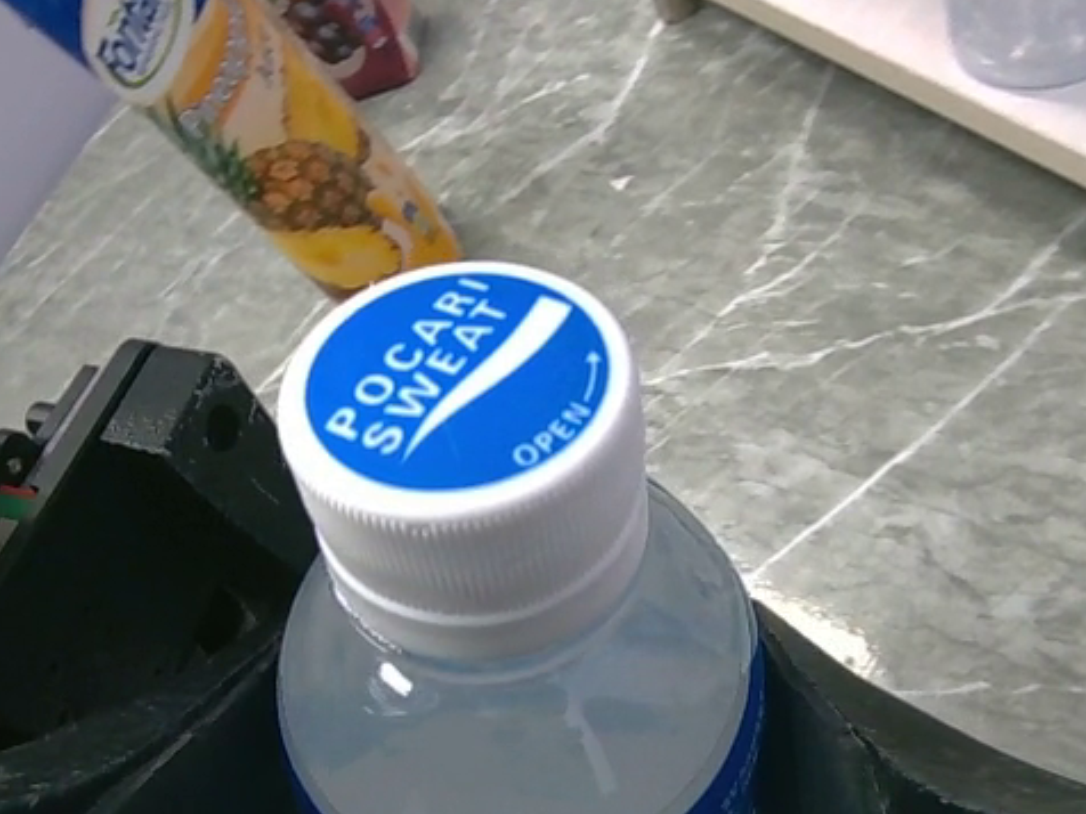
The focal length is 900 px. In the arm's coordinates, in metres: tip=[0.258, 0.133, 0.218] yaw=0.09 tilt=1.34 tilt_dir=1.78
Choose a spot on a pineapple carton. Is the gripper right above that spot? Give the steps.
Pineapple carton: at (185, 39)
Spot straight below the gripper: (800, 779)
Error right in the picture: about -0.170 m
Error up in the picture: about 0.260 m
Picture right, in the arm's axes = (cos(yaw), sin(yaw)) = (cos(0.09), sin(0.09)) = (0.996, 0.090)
Picture up, in the arm's axes = (-sin(yaw), cos(yaw)) = (-0.090, 0.996)
Move = error right * picture right + error up * picture up = -0.170 * (0.996, 0.090) + 0.260 * (-0.090, 0.996) = (-0.193, 0.244) m
Target = tip + move = (0.258, 0.133) + (-0.193, 0.244) = (0.065, 0.377) m
Distance to move = sqrt((-0.193)^2 + 0.244^2) = 0.311 m
Lined up (within 0.02 m)? 0.311 >= 0.02, so no
